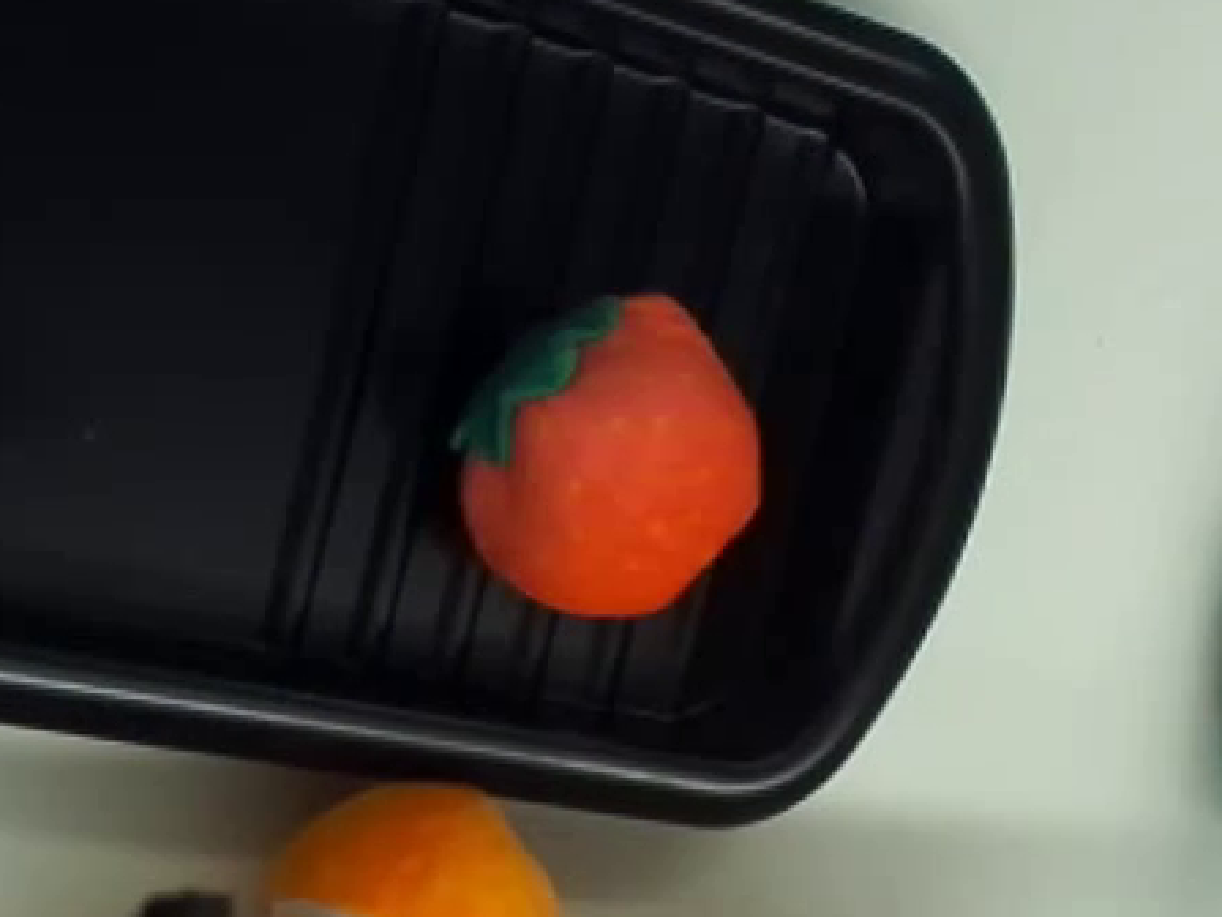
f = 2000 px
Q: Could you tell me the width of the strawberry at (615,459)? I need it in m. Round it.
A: Somewhere near 0.06 m.
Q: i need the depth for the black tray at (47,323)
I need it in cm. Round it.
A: It's about 34 cm away.
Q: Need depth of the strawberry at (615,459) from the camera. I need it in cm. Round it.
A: Approximately 34 cm.
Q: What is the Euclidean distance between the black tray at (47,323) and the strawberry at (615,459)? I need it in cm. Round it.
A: That's roughly 10 cm.
